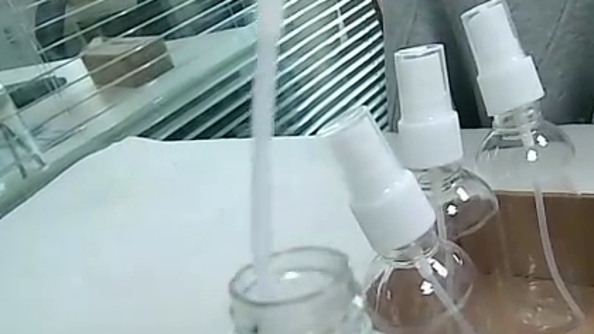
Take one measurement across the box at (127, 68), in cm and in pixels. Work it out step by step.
Actual span ≈ 7.2 cm
Opposite edges: (127, 37), (127, 87)
Span in pixels = 87 − 37 = 50 px
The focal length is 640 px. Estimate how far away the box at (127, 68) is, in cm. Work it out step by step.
Depth = focal length × actual span ÷ span in pixels = 640 × 7.2 ÷ 50 = 92.2 cm
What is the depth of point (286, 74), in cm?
108.7
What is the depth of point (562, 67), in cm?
45.4
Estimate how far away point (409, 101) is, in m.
0.218
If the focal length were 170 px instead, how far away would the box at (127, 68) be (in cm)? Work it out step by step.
Depth = focal length × actual span ÷ span in pixels = 170 × 7.2 ÷ 50 = 24.5 cm
